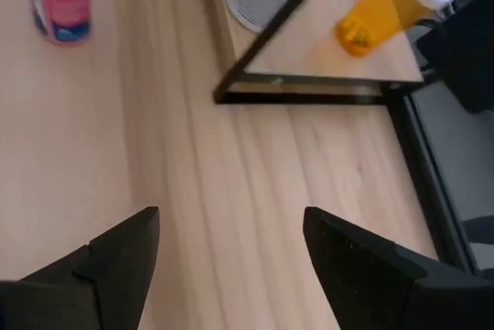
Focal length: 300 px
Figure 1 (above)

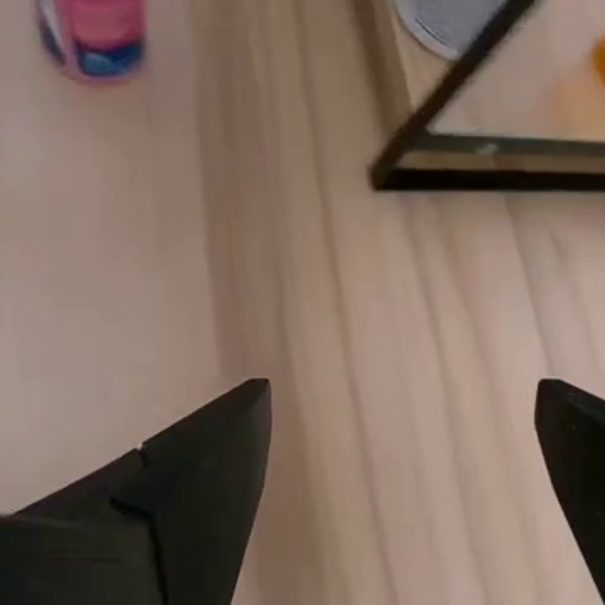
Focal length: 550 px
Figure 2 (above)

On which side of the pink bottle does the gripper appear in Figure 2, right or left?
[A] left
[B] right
B
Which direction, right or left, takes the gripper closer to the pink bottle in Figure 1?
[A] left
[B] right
A
